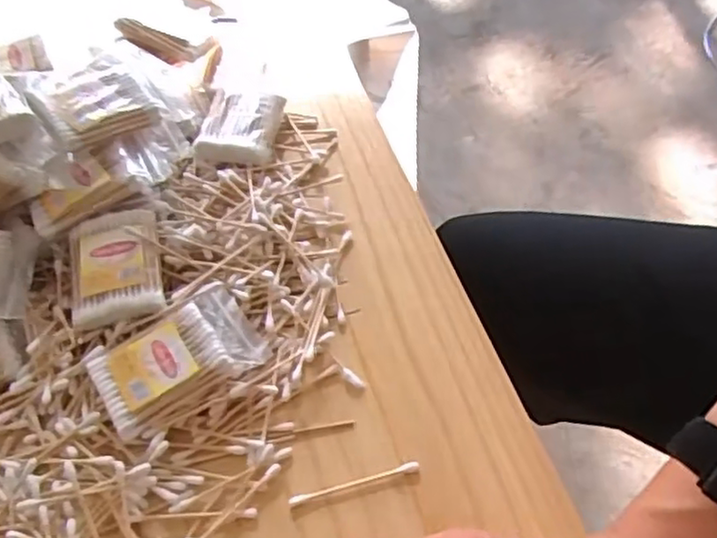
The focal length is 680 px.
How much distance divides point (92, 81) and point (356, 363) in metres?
0.263

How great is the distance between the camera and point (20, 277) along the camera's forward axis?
421mm

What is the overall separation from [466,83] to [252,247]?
928 millimetres

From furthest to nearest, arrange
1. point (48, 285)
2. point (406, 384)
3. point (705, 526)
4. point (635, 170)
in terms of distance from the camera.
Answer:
point (635, 170)
point (48, 285)
point (406, 384)
point (705, 526)

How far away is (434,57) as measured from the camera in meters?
1.332

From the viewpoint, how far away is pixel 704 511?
0.272 m

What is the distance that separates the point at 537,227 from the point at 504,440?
0.179 m

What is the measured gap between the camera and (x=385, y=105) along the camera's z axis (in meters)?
0.715

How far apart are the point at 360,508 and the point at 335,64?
46.2cm

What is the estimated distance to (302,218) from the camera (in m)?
0.468

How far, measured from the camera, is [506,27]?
1386 millimetres

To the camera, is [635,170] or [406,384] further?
[635,170]

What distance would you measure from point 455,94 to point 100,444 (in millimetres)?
1027

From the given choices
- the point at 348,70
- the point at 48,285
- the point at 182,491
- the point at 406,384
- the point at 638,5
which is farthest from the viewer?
the point at 638,5

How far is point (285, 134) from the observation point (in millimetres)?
522

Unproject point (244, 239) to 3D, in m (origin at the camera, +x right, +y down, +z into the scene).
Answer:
(-0.074, -0.019, 0.447)

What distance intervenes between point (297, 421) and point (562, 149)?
92.8 centimetres

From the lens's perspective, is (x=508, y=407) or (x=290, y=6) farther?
(x=290, y=6)

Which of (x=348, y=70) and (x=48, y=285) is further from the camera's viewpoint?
(x=348, y=70)

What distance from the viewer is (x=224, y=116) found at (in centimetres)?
50.3

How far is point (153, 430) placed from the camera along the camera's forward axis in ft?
1.224

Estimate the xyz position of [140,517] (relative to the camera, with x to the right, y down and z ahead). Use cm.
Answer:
(-11.4, 13.0, 35.7)

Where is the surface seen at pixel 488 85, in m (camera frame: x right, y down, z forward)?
(0.241, -0.341, 1.280)
